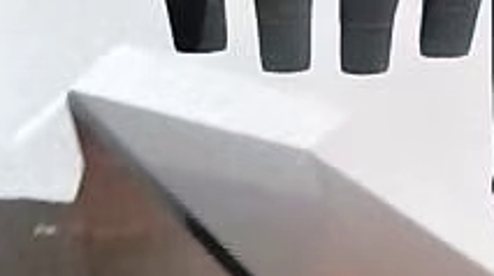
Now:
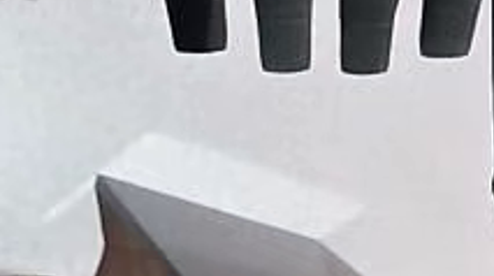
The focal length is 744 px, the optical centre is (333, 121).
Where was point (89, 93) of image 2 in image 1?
[49, 7]
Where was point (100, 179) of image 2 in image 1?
[72, 96]
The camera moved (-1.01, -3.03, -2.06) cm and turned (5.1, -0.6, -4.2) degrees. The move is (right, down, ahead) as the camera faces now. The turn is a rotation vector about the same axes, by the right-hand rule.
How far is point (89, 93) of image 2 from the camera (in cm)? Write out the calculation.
In image 1: (49, 7)
Lens distortion: small
Without the rotation = (49, 7) rotated by (-5.1, 0.6, 4.2) degrees = (67, 54)
Parallax in y = 54 - 93 = -39 px
Pixels from centre = 54 - 121 = -67 px
Depth = (focal length * move down - pixels from centre * move ahead) / parallax = (744 * (-3.03) - (-67) * (-2.06)) / (-39) = (-2254.32 - 138.02) / (-39) = -2392.34 / (-39) = 61.3 cm
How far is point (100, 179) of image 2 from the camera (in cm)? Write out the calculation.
In image 1: (72, 96)
Lens distortion: small
Without the rotation = (72, 96) rotated by (-5.1, 0.6, 4.2) degrees = (81, 143)
Parallax in y = 143 - 179 = -36 px
Pixels from centre = 143 - 121 = 22 px
Depth = (focal length * move down - pixels from centre * move ahead) / parallax = (744 * (-3.03) - 22 * (-2.06)) / (-36) = (-2254.32 - (-45.32)) / (-36) = -2209 / (-36) = 61.4 cm
